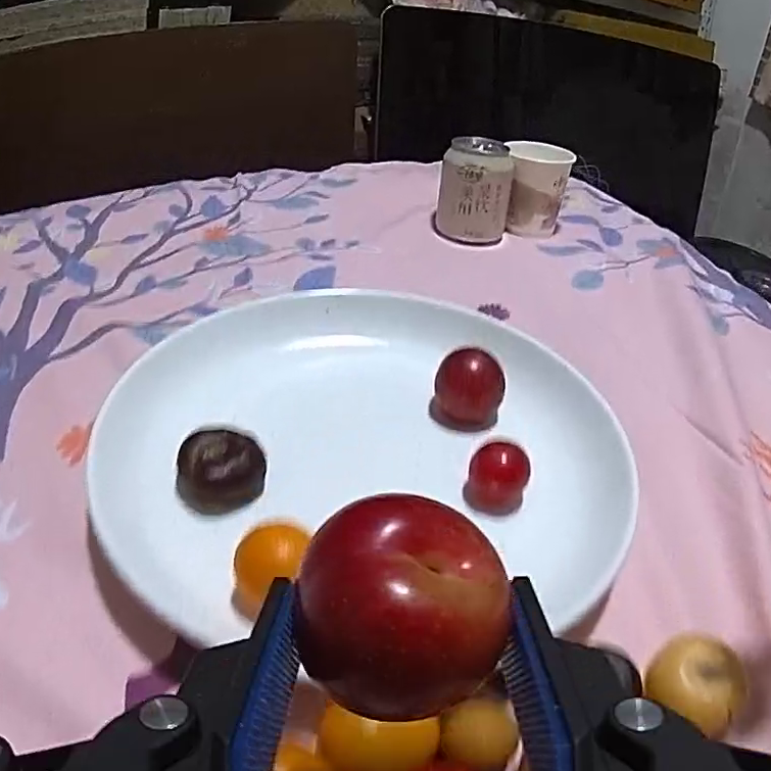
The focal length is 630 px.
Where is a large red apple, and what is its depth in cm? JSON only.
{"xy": [403, 607], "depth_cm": 9.5}
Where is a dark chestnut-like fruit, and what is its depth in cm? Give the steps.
Position in the image: (220, 469)
Edge pixels: (177, 472), (266, 472)
Span in the image = 266 - 177 = 89 px
True span ≈ 4.1 cm
Depth = focal length · true span / span in the image = 630 · 4.1 / 89 = 29.0 cm
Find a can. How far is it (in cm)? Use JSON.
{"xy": [475, 190], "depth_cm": 52.1}
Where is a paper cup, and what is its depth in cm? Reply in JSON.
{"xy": [538, 188], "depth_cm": 54.7}
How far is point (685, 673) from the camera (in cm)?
20.7
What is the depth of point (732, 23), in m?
1.34
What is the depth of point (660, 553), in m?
0.29
